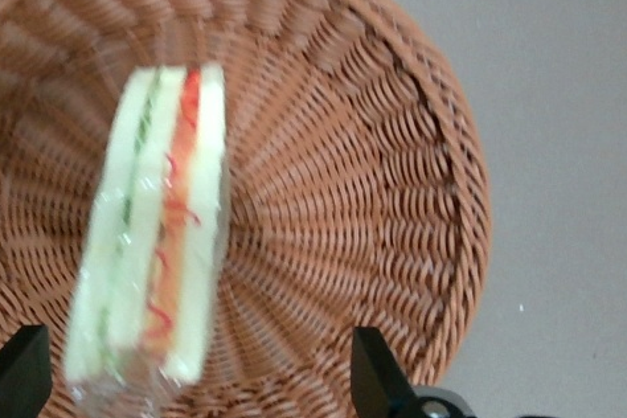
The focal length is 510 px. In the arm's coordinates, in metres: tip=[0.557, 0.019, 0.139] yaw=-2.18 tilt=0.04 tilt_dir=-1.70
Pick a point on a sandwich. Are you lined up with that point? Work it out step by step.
Sandwich: at (154, 242)
Going straight down, the gripper lands at: (207, 300)
Error right in the picture ≈ -0.020 m
Error up in the picture ≈ 0.019 m
Picture right, in the arm's axes = (cos(yaw), sin(yaw)) = (cos(-2.18), sin(-2.18)) = (-0.572, -0.820)
Picture up, in the arm's axes = (-sin(yaw), cos(yaw)) = (0.820, -0.572)
Move = error right · picture right + error up · picture up = -0.020 · (-0.572, -0.820) + 0.019 · (0.820, -0.572) = (0.027, 0.006) m
New position = tip + move = (0.557, 0.019) + (0.027, 0.006) = (0.584, 0.025) m
Length of the move = √(0.027² + 0.006²) = 0.028 m
Lined up (within 0.02 m)? 0.028 ≥ 0.02, so no
